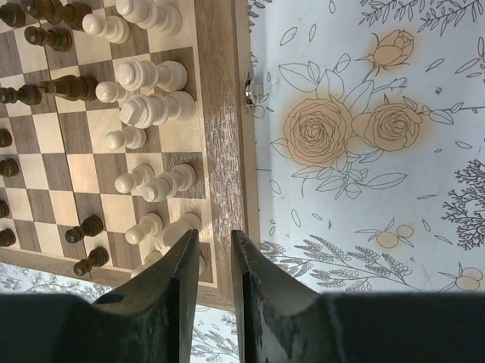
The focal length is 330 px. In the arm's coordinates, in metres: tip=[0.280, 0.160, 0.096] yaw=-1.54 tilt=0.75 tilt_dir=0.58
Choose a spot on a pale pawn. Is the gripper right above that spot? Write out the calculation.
Pale pawn: pixel (140, 10)
Spot straight below the gripper: (270, 196)
Gap right in the picture ≈ -0.047 m
Gap up in the picture ≈ 0.103 m
Picture right, in the arm's axes = (cos(yaw), sin(yaw)) = (cos(-1.54), sin(-1.54)) = (0.031, -1.000)
Picture up, in the arm's axes = (-sin(yaw), cos(yaw)) = (1.000, 0.031)
Move = gap right × picture right + gap up × picture up = -0.047 × (0.031, -1.000) + 0.103 × (1.000, 0.031) = (0.102, 0.050) m
Target = tip + move = (0.280, 0.160) + (0.102, 0.050) = (0.382, 0.210) m
Length of the move = √(0.102² + 0.050²) = 0.114 m
Lined up (within 0.02 m)? 0.114 ≥ 0.02, so no
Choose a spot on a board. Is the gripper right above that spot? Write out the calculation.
Board: pixel (63, 186)
Spot straight below the gripper: (270, 196)
Gap right in the picture ≈ -0.163 m
Gap up in the picture ≈ -0.002 m
Picture right, in the arm's axes = (cos(yaw), sin(yaw)) = (cos(-1.54), sin(-1.54)) = (0.031, -1.000)
Picture up, in the arm's axes = (-sin(yaw), cos(yaw)) = (1.000, 0.031)
Move = gap right × picture right + gap up × picture up = -0.163 × (0.031, -1.000) + (-0.002) × (1.000, 0.031) = (-0.007, 0.163) m
Target = tip + move = (0.280, 0.160) + (-0.007, 0.163) = (0.273, 0.323) m
Length of the move = √((-0.007)² + 0.163²) = 0.163 m
Lined up (within 0.02 m)? 0.163 ≥ 0.02, so no
